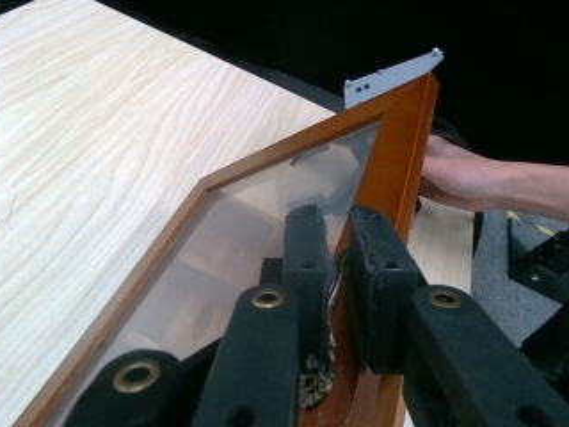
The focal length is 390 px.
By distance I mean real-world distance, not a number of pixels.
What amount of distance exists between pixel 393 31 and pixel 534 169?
1.036ft

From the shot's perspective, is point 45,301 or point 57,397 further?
point 45,301

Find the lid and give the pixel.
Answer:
(397, 152)

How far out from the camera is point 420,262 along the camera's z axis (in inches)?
15.89

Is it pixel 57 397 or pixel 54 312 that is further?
pixel 54 312

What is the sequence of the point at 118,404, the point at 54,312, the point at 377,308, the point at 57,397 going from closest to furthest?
the point at 118,404 < the point at 377,308 < the point at 57,397 < the point at 54,312

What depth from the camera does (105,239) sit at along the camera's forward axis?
0.33 meters

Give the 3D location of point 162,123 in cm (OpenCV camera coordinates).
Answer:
(-13.2, -9.8, 42.3)

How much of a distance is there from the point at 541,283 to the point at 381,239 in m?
1.64

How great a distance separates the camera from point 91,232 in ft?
1.08

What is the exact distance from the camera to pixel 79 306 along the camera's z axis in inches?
11.51

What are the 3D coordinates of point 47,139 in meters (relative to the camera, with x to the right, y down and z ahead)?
(-0.225, -0.070, 0.372)

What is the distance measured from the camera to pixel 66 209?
0.34 meters

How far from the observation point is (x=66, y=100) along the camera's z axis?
0.41m

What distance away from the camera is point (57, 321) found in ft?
0.93

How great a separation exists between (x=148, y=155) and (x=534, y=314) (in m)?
1.47

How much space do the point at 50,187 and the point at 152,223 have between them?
0.302 ft

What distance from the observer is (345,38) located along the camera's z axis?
59.3cm
